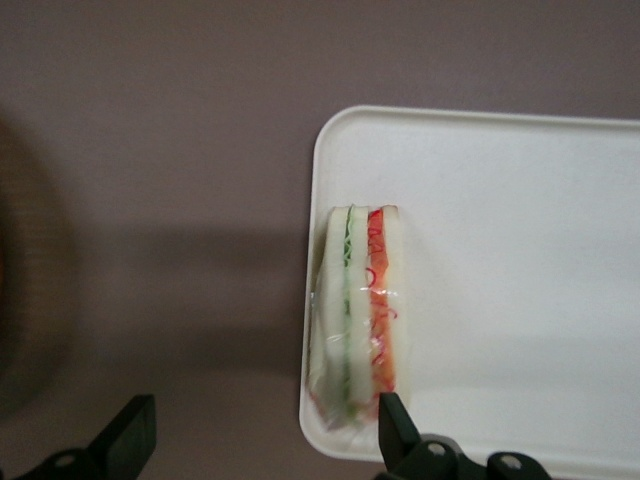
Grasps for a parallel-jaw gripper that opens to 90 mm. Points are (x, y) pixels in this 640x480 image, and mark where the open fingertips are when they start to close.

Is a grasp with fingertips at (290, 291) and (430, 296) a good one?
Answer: Yes

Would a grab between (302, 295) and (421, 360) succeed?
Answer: Yes

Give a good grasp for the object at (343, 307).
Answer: [[294, 315], [420, 311]]

